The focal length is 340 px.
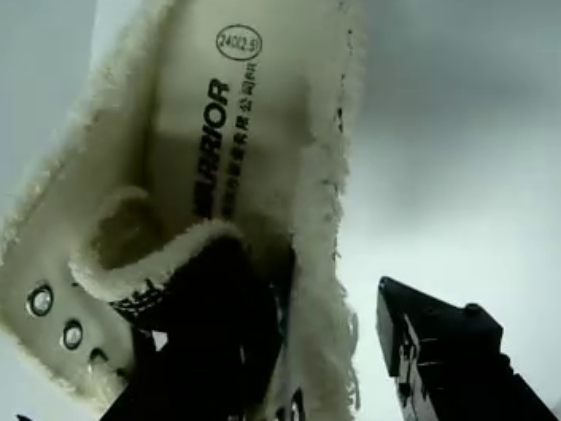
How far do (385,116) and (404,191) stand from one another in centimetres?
3.1

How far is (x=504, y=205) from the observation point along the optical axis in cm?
12.0

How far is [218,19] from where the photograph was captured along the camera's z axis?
0.092m

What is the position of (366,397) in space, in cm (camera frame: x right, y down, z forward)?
(4.5, 10.9, 16.7)

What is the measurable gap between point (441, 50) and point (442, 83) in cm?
1.3

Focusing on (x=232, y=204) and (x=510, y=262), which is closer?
(x=232, y=204)

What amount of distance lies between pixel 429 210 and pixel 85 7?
0.629ft

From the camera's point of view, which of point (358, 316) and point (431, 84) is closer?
point (431, 84)

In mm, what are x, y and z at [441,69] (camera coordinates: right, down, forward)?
(61, -54, 110)

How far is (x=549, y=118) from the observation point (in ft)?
0.341

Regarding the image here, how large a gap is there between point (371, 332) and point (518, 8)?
0.163 m

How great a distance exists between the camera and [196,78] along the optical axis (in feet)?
0.323

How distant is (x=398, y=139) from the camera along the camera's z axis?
0.402 feet

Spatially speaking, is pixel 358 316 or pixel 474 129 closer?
pixel 474 129

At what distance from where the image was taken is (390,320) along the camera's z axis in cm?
9.3

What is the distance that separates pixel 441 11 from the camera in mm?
103

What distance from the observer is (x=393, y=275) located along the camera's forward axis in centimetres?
14.0
